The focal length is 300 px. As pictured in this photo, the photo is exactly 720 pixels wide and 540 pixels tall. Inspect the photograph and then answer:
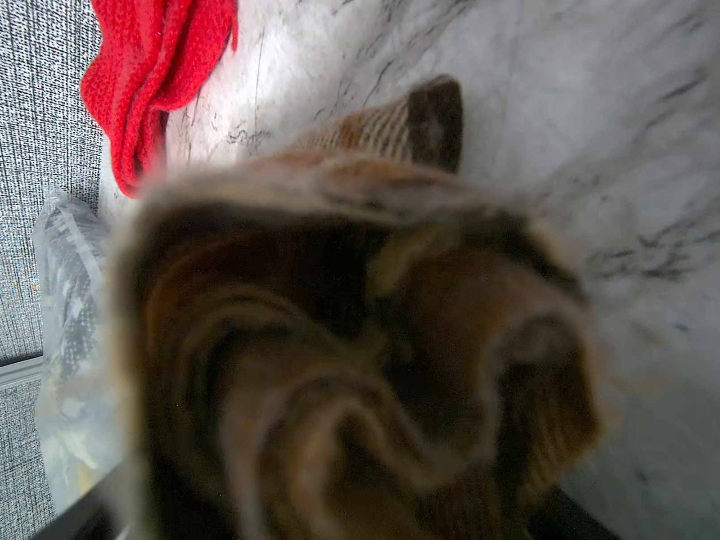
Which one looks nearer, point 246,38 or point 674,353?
point 674,353

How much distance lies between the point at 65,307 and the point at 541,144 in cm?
44.4

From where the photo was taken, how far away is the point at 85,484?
419mm

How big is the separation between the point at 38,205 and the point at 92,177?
3.73 inches

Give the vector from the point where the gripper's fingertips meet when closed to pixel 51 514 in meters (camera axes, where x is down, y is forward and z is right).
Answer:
(0.462, 0.515, -0.682)

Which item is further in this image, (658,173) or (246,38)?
(246,38)

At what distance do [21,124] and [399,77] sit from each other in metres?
0.501

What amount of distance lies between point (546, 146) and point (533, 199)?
0.040 feet

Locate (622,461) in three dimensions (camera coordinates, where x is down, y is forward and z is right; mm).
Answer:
(42, 79, 61)

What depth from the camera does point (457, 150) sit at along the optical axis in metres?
0.090

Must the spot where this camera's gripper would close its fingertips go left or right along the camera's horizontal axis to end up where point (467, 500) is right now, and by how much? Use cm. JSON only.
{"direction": "right", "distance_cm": 3.1}

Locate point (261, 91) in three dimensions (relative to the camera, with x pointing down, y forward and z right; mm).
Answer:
(-84, 146, -50)

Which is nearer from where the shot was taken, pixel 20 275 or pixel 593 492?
pixel 593 492

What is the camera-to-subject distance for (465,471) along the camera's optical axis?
0.065m

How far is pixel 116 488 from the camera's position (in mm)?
60

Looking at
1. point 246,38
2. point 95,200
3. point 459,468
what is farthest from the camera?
point 95,200

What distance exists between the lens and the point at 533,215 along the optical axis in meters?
0.081

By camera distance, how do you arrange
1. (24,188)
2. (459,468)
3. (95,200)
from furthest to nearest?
1. (95,200)
2. (24,188)
3. (459,468)

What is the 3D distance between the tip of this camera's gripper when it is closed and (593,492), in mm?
69

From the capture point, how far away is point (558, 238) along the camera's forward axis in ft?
0.261

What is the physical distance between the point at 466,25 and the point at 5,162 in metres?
0.567

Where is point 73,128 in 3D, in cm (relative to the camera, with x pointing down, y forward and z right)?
(-17.6, 36.0, -38.2)

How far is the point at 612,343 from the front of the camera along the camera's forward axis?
7.7cm

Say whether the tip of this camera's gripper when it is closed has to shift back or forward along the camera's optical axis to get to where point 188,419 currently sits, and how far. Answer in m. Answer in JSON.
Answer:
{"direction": "back", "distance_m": 0.042}

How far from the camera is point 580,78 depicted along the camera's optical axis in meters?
0.074

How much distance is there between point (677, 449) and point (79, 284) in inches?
16.87

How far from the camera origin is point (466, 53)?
8.8 cm
